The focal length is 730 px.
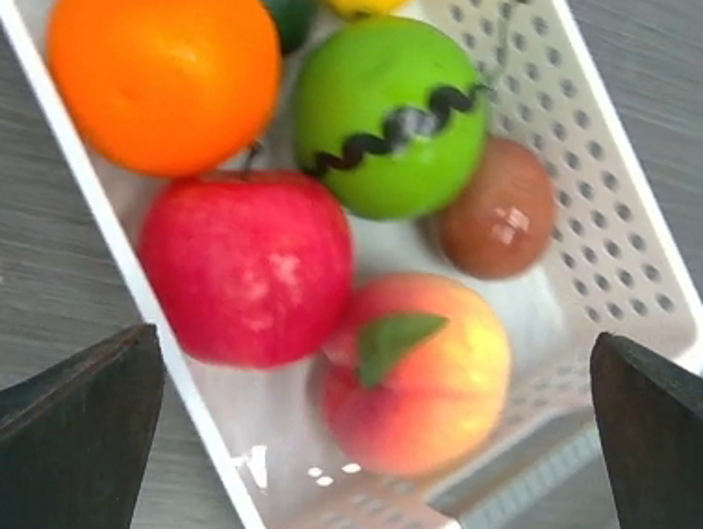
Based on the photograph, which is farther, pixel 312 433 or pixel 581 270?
pixel 581 270

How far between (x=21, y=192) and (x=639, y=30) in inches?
13.97

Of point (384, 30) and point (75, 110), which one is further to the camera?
point (384, 30)

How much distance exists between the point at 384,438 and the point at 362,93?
0.424ft

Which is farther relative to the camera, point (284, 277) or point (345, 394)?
point (345, 394)

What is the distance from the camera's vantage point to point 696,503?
97 millimetres

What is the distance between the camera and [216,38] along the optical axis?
0.239m

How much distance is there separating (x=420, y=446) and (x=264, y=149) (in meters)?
0.145

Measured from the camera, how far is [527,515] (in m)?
0.355

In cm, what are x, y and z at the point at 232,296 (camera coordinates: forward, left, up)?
(25.2, 4.1, -1.1)

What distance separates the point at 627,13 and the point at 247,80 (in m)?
0.288

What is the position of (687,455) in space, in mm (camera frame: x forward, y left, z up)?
(100, -47, -27)

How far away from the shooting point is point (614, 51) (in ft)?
1.384

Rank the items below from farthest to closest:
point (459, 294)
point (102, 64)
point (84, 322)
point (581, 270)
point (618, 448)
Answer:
1. point (581, 270)
2. point (84, 322)
3. point (459, 294)
4. point (102, 64)
5. point (618, 448)

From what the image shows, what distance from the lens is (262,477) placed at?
0.309m

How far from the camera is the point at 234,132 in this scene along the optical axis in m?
0.254

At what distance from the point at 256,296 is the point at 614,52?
28.7cm

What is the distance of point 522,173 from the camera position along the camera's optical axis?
12.47 inches

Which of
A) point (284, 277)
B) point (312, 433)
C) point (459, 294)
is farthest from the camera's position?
point (312, 433)

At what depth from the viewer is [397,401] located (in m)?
0.271

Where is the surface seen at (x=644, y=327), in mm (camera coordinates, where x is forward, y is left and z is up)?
(330, -136, -29)

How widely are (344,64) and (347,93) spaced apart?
12mm

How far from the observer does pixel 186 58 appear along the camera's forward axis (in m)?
0.234
